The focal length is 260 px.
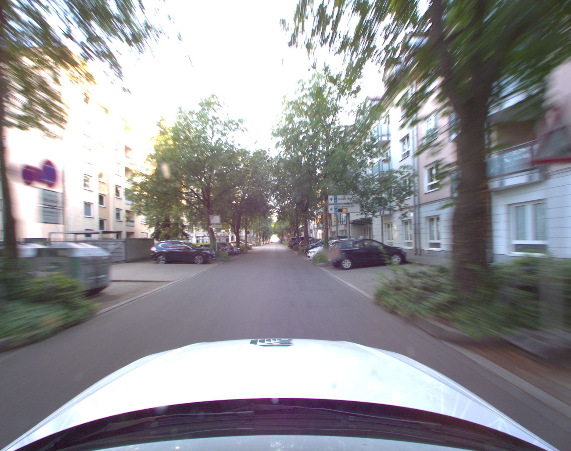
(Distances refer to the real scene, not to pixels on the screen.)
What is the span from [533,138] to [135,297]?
8.93m

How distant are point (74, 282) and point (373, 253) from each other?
1202 cm

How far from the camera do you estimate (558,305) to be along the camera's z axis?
4.07 m

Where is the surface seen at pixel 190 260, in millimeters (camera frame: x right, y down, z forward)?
(-6909, 2486, 18138)

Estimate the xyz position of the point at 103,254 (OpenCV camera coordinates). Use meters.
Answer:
(-5.79, 0.92, 7.78)

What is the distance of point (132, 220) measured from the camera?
34.2 metres

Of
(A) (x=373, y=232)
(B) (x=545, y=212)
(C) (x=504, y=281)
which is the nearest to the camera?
(C) (x=504, y=281)

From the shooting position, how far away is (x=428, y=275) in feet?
19.1

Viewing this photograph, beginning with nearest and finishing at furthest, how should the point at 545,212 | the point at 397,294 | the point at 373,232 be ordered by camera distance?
the point at 397,294 → the point at 545,212 → the point at 373,232

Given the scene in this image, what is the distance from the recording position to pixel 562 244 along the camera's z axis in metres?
8.97

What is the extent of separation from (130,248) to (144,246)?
2.02 metres

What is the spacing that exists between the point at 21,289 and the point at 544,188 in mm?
14946

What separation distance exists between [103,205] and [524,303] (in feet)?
115

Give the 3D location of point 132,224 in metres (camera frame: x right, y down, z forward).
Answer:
(-20.78, -0.04, 33.72)

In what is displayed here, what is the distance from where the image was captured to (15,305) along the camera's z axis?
442cm

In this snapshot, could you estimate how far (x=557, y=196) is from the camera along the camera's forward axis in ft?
30.1

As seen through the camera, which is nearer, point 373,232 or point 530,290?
point 530,290

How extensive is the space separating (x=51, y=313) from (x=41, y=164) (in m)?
2.81

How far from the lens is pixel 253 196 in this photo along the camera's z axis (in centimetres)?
3244

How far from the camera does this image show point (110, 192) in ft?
96.5

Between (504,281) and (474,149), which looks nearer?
(474,149)

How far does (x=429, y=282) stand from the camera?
213 inches

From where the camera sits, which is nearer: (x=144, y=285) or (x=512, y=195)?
(x=144, y=285)
